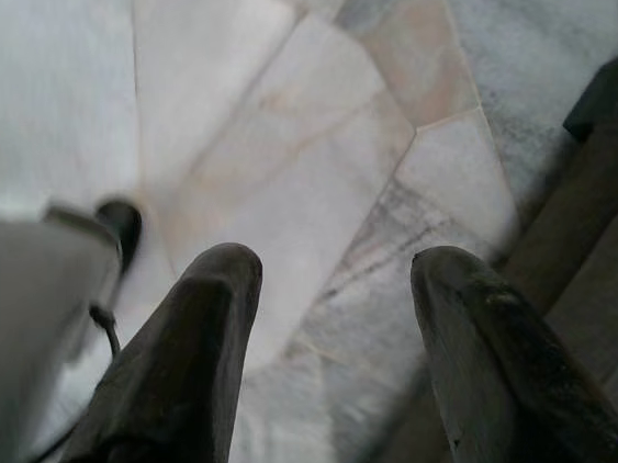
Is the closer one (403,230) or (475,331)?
(475,331)

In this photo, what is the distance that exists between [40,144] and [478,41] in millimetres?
624

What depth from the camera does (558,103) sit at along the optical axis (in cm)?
70.3

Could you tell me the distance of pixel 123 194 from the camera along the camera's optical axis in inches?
22.31

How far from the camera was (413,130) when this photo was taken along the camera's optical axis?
65.2 cm

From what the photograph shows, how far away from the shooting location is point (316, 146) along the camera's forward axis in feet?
2.043

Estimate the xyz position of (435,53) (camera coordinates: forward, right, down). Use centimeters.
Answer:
(64.2, 18.4, -26.1)

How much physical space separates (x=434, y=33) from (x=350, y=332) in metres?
0.462

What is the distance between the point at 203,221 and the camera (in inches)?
23.55

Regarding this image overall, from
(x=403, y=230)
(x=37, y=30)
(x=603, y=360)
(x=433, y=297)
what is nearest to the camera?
(x=433, y=297)

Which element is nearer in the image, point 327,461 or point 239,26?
point 239,26

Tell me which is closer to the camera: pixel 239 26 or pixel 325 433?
pixel 239 26

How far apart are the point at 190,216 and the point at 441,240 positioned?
384 millimetres

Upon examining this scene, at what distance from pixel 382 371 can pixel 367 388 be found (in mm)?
37

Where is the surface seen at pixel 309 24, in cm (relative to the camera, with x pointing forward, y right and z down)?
(59.5, -0.1, -28.2)

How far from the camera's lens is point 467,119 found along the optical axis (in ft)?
2.196

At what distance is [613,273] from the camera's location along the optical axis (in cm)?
42.4

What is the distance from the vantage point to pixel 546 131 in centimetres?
70.5

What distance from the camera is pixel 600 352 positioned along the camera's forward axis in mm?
388

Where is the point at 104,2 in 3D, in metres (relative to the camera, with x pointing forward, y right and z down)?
(0.529, -0.251, -0.281)

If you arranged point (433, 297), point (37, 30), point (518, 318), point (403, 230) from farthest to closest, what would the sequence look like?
point (403, 230)
point (37, 30)
point (433, 297)
point (518, 318)

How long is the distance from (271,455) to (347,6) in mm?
673

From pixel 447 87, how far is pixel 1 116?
0.600 m
